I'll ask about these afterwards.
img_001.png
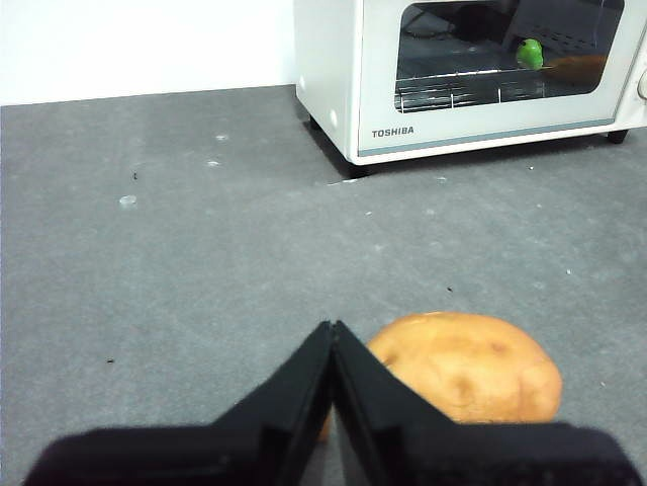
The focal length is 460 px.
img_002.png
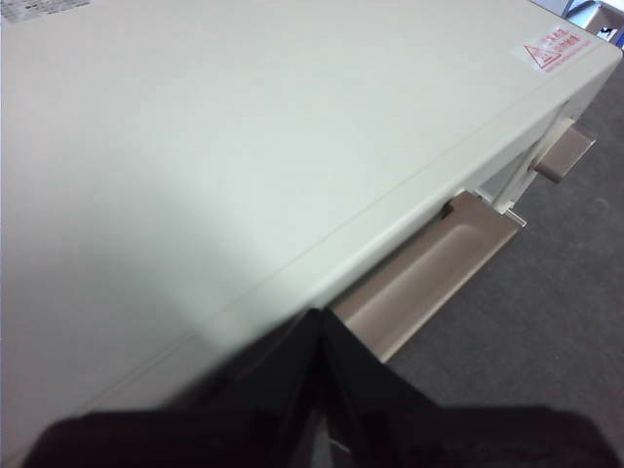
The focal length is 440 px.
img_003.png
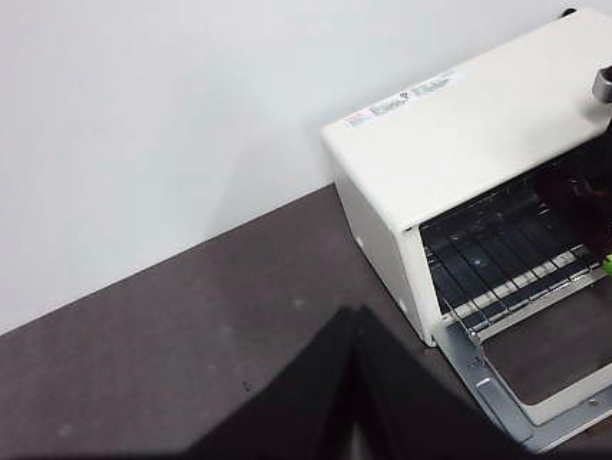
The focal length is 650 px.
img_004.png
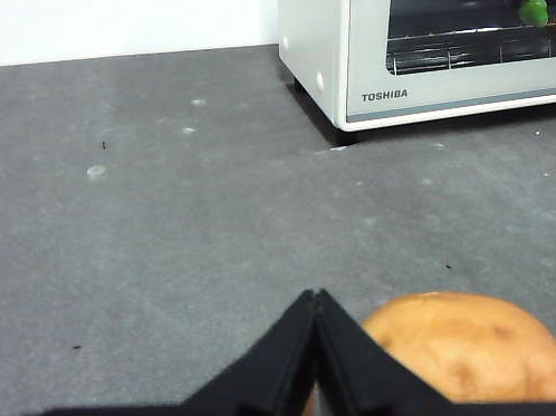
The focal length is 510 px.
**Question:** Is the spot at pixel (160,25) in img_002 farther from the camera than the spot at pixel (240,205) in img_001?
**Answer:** no

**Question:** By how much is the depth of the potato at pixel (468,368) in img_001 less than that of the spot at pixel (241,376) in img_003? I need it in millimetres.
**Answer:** 586 mm

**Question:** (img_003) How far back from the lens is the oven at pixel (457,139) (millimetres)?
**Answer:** 632 mm

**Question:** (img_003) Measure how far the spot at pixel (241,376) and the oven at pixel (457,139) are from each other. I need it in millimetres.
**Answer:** 368 mm

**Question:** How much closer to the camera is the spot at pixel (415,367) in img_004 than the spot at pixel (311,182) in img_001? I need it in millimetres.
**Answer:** 266 mm

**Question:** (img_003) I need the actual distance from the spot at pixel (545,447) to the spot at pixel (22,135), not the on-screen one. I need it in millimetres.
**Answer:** 677 mm

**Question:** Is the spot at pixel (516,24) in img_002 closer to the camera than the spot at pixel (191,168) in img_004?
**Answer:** yes

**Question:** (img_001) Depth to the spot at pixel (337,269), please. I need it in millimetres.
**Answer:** 337 mm

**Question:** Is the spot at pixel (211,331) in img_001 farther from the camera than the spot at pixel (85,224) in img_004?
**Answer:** no

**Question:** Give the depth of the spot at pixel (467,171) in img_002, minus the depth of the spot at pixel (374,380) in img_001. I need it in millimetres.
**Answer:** 75 mm

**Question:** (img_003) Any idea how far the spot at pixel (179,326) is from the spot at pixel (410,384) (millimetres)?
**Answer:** 791 mm

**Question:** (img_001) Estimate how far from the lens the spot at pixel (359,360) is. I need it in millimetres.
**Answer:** 103 mm

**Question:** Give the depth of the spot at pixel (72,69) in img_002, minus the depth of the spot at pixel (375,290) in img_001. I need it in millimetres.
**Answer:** -144 mm

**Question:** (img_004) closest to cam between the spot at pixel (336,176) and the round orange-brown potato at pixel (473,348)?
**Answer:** the round orange-brown potato at pixel (473,348)

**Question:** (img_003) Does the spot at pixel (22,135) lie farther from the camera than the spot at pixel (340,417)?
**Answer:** yes

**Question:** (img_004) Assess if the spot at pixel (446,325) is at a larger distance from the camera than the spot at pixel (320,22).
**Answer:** no

